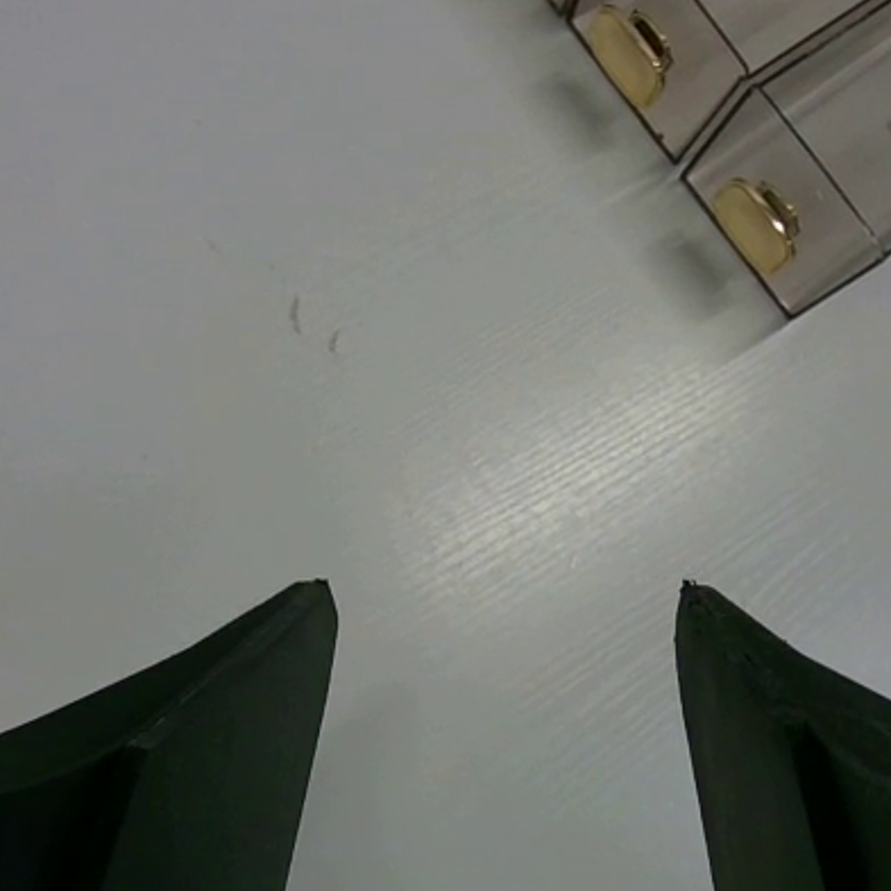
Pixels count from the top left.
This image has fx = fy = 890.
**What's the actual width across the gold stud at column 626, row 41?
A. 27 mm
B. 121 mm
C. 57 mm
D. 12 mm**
A

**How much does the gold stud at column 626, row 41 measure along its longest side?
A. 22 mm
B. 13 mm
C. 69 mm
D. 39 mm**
D

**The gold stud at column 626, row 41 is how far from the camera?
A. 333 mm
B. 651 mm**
A

